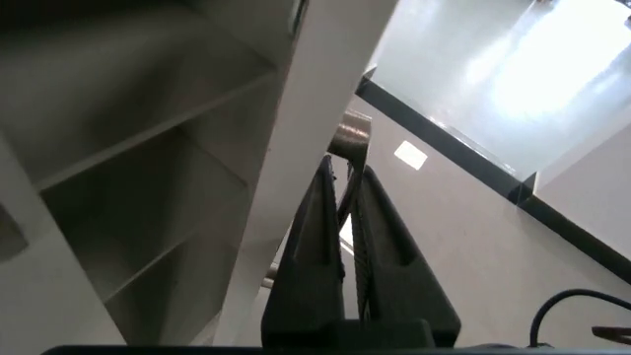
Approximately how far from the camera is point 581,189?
1155 millimetres

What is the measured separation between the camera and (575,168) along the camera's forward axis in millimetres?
1136

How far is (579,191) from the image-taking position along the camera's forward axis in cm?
116.1

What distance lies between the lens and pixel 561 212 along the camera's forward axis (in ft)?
4.008

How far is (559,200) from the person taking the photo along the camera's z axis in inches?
47.61
